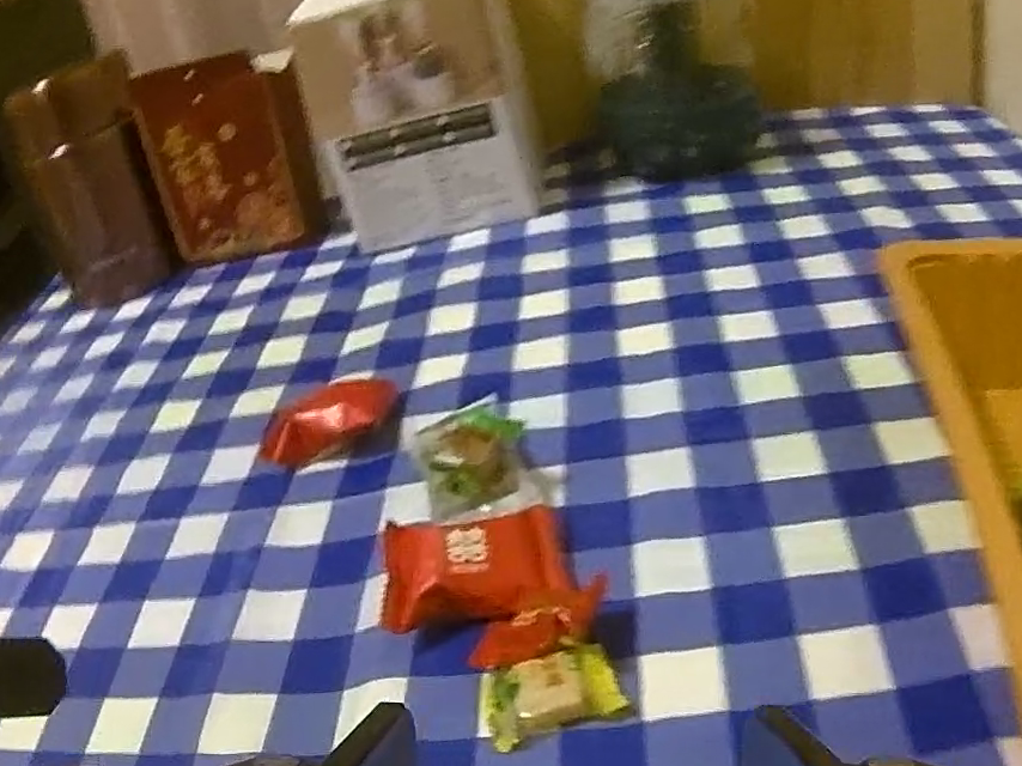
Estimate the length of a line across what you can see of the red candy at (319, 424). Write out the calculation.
Physical size ~ 7.5 cm
Endpoints: (262, 456), (392, 384)
Apparent size = sqrt((392 - 262)**2 + (456 - 384)**2) = 149 px
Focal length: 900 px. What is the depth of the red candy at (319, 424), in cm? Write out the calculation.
Distance from the camera = focal length * physical size / apparent size = 900 * 7.5 / 149 = 45.3 cm
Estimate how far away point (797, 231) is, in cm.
52.9
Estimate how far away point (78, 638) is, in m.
0.358
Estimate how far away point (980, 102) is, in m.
0.679
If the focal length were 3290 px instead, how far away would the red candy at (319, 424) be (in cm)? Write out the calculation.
Distance from the camera = focal length * physical size / apparent size = 3290 * 7.5 / 149 = 165.6 cm
